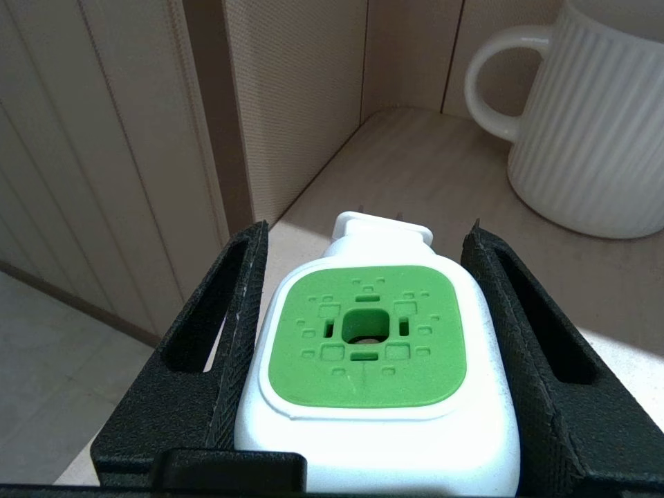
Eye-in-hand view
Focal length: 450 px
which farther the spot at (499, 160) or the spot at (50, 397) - The spot at (50, 397)
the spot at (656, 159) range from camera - 197 mm
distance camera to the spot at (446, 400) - 76 mm
